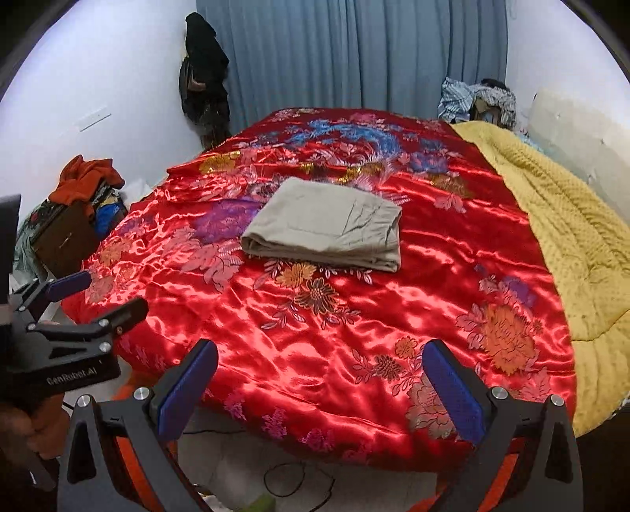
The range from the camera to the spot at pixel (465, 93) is 139 cm.
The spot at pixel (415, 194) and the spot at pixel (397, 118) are 101 cm apart.
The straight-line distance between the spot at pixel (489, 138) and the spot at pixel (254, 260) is 137 cm.
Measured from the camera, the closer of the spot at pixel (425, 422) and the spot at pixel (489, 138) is the spot at pixel (425, 422).
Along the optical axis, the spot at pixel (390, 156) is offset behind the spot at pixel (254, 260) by 31 cm.
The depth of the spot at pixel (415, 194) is 54 cm.
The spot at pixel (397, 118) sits 120 cm from the camera.
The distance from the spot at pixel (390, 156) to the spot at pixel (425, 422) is 76 cm.
